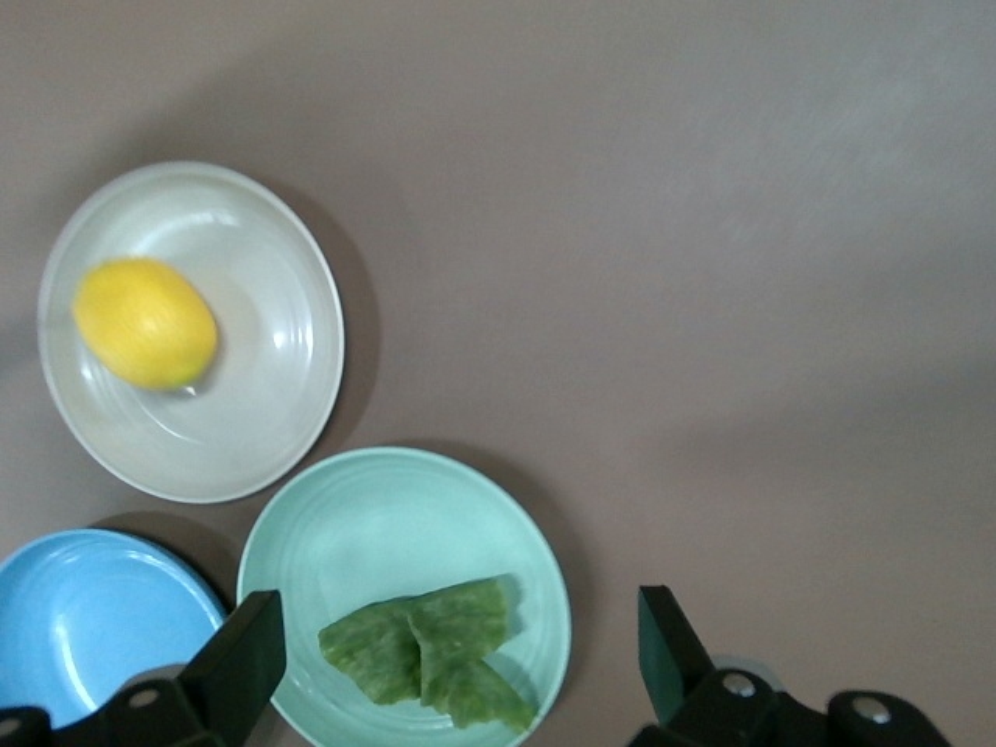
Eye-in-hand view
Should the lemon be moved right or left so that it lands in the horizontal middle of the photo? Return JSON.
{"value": "right"}
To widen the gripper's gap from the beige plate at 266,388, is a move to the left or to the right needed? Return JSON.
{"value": "right"}
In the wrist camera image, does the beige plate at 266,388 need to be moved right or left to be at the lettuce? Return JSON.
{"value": "right"}
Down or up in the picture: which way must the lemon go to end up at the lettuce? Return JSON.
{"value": "down"}
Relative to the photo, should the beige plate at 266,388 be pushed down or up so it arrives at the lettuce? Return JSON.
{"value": "down"}
